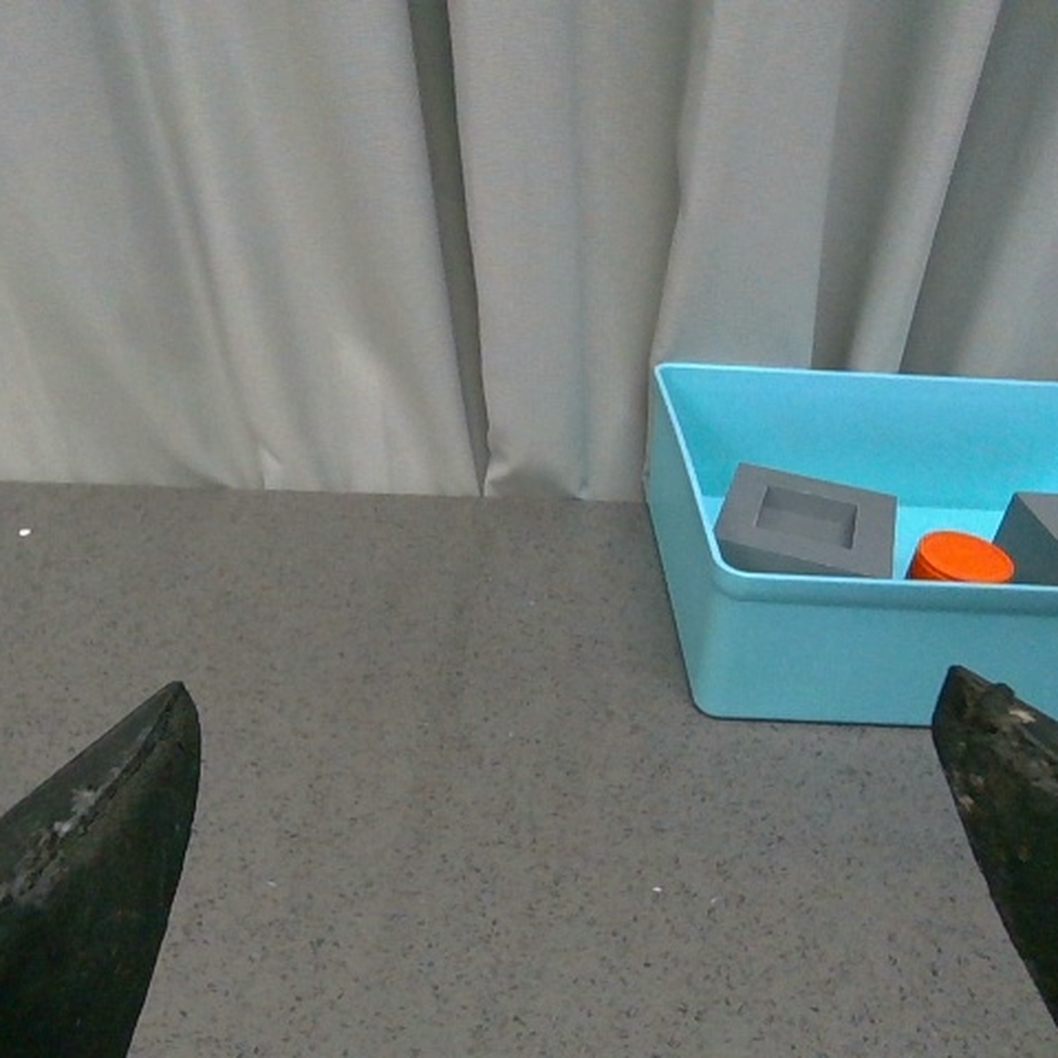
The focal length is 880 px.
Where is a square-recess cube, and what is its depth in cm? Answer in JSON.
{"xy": [785, 523], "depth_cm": 48.5}
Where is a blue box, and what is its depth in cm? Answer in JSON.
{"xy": [779, 644], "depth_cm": 42.8}
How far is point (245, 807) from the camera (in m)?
0.413
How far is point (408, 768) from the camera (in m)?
0.436
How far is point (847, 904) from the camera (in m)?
0.377
